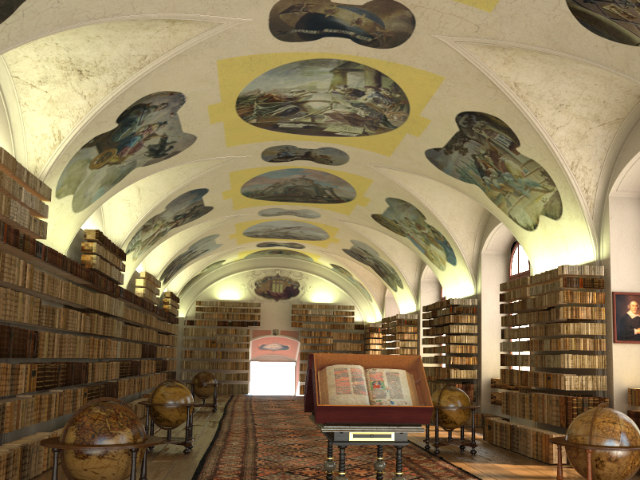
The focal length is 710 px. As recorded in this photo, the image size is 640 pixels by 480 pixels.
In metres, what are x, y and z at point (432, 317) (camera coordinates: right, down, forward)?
(3.82, 2.64, 23.80)

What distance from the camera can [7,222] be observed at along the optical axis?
1111 centimetres

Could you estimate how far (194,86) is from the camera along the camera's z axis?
1379 centimetres

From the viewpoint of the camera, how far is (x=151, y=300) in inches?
1031

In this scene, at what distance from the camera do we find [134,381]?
2262 centimetres

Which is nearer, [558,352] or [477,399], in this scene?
[558,352]

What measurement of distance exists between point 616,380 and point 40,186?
436 inches

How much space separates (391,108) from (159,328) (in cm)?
1643

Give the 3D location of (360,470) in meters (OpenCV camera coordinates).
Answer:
(0.69, 3.94, 11.88)

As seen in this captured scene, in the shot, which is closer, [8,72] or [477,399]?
[8,72]

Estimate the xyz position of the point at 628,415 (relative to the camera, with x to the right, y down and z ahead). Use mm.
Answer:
(5877, 3330, 13094)

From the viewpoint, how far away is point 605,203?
14.0 m

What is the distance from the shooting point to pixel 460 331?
21166 millimetres

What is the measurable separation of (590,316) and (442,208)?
317 inches

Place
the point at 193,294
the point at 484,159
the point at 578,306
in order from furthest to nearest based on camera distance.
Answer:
the point at 193,294 > the point at 484,159 > the point at 578,306

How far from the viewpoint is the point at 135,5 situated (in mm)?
10271

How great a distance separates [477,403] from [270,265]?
64.0ft

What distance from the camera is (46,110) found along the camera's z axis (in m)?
12.6

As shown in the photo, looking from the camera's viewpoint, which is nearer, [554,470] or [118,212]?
[554,470]

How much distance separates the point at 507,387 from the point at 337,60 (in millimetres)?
10872

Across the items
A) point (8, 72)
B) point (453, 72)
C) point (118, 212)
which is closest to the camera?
point (8, 72)

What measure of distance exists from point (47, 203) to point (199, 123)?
3778 mm

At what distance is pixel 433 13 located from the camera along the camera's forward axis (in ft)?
37.1
